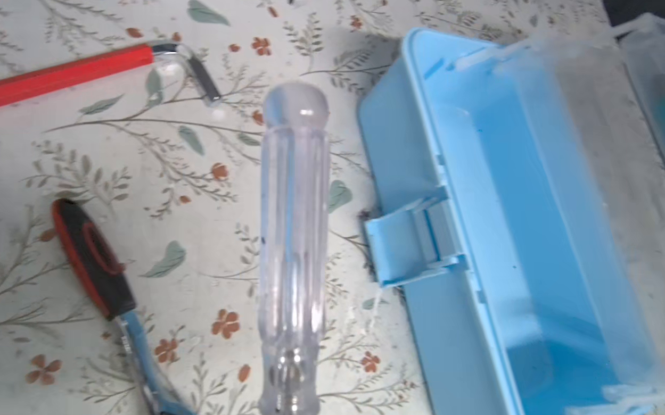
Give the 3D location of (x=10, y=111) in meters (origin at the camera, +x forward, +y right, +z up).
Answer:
(0.184, -0.180, 0.050)

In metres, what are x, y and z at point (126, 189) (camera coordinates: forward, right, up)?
(0.202, -0.123, 0.010)

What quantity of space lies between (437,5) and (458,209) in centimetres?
29.0

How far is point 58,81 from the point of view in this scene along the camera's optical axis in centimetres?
19.4

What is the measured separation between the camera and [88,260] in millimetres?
164

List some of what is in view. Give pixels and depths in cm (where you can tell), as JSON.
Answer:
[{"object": "clear-handled screwdriver", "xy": [292, 230]}, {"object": "red-sleeved hex key", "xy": [24, 86], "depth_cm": 18.4}]

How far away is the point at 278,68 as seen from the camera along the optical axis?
0.29m

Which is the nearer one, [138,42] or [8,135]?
[8,135]

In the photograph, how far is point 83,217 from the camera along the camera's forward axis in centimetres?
17.3

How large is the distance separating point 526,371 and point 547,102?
200 mm

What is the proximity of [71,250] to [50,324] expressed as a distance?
0.125 feet

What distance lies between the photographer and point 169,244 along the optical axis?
204 millimetres

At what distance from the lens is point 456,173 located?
351 millimetres

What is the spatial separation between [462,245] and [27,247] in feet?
0.78

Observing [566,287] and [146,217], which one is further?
[566,287]

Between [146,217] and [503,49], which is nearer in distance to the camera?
[146,217]

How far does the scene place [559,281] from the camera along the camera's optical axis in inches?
12.87

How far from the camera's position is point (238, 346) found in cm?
20.5
